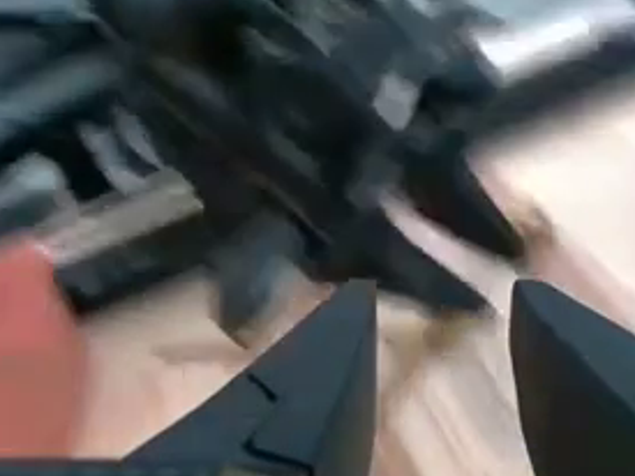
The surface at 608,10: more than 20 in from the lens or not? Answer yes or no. Yes.
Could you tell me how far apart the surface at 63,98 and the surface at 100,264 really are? About 313 mm.
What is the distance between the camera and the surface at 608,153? About 483 mm.
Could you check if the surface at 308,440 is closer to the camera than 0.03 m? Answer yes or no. No.
